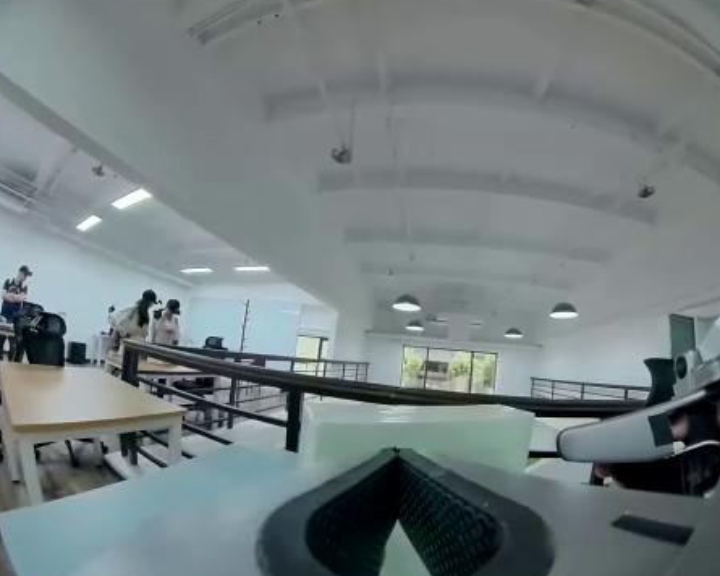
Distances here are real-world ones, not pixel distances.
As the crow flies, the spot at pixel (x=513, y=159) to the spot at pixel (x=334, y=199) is 2.87 m.
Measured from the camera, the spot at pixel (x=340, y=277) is 5.55 m away.
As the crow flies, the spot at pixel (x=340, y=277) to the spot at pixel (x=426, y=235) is 2.08 m.
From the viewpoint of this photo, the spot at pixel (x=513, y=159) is 2.80 m away.
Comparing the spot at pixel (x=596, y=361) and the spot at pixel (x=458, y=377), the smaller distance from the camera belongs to the spot at pixel (x=596, y=361).
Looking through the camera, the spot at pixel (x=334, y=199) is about 4.27 m away.
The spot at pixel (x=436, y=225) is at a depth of 4.47 m.
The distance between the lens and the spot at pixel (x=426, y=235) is 4.75 m.
